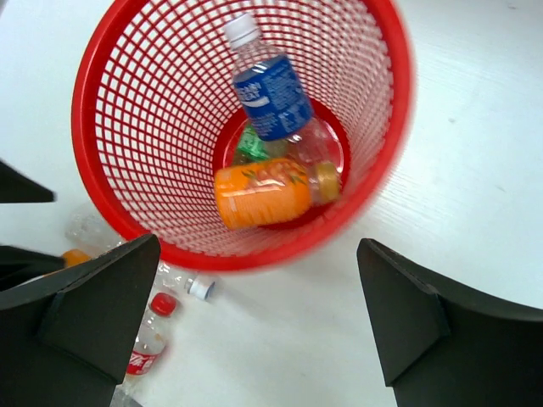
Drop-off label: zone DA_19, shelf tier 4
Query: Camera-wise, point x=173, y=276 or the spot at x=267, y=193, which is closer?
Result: The spot at x=267, y=193
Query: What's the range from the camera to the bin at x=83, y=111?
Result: Approximately 26.4 cm
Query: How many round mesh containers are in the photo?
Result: There is one round mesh container.
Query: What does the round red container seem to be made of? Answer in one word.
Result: Plastic
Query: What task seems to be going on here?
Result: Collecting bottles into a basket
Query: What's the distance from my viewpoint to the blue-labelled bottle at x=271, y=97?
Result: Approximately 30.9 cm
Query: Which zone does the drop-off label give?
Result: The drop-off label gives zone DA_19.
